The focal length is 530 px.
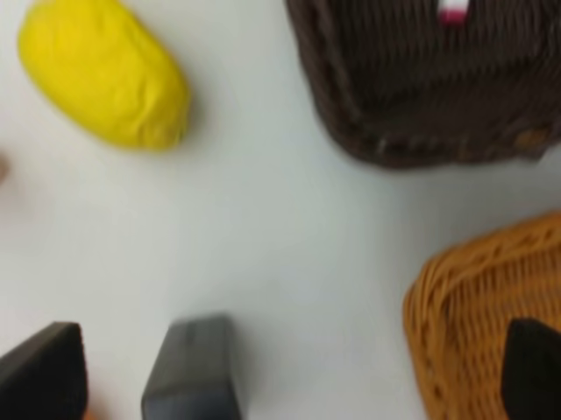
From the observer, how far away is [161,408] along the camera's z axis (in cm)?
18.7

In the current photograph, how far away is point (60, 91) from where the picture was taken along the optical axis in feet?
0.737

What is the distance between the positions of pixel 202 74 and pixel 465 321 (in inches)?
7.61

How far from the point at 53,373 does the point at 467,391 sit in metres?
0.253

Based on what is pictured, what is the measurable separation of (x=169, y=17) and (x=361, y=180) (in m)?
0.132

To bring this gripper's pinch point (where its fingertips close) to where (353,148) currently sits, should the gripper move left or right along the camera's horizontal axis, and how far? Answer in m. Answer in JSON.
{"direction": "right", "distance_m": 0.022}

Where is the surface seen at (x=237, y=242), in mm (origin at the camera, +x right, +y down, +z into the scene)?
(-23, 15, 285)

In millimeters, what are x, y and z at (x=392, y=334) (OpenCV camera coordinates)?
(63, 68, 299)

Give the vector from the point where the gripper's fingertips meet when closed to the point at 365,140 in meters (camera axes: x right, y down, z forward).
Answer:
(0.026, -0.057, 0.069)

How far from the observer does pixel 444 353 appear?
0.290 m

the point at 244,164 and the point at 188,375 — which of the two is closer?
the point at 188,375

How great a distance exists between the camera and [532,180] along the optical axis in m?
0.300

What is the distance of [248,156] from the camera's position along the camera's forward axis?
11.13 inches

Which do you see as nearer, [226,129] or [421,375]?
[421,375]

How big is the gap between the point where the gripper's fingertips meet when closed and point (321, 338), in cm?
18.0

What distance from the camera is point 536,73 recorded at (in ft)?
0.936

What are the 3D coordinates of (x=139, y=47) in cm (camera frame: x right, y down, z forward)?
(-5.9, -7.0, 22.3)

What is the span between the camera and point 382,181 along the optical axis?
0.292 m

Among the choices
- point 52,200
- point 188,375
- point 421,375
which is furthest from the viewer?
point 52,200

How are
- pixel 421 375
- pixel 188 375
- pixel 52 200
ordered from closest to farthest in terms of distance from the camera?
pixel 188 375 → pixel 421 375 → pixel 52 200

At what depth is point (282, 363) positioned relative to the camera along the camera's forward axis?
0.962 feet

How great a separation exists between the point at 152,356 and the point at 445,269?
0.523ft

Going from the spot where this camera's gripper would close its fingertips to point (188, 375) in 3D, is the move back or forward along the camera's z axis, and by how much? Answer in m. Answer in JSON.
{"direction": "forward", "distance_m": 0.081}

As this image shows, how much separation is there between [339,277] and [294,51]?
0.125m

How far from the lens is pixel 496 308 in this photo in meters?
0.291

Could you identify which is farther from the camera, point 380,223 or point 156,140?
point 380,223

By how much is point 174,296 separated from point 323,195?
3.81 inches
